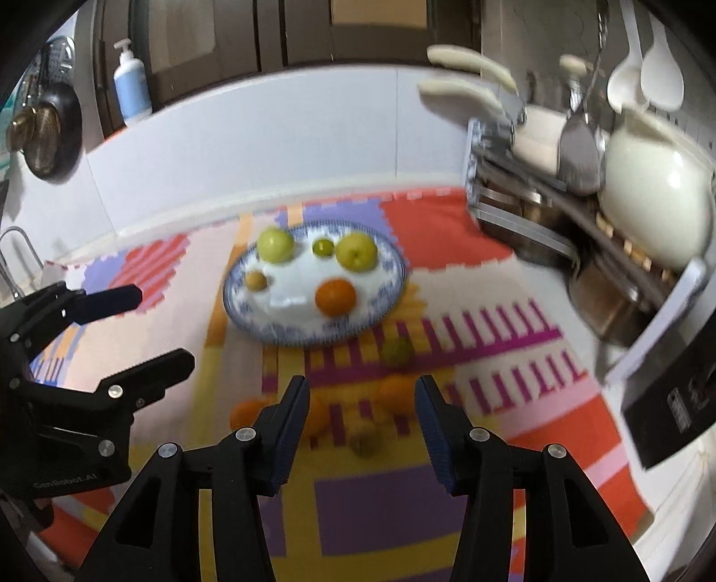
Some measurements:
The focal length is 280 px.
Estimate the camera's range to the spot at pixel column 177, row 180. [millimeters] Approx. 369 millimeters.
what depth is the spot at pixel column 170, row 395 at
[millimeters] Approx. 218 millimeters.
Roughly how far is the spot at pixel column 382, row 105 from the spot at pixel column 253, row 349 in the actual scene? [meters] Approx. 0.396 meters.
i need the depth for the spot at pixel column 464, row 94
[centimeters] Approx. 28.9 centimeters.
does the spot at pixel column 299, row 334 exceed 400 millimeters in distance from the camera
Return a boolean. False
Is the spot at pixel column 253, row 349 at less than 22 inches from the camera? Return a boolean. True
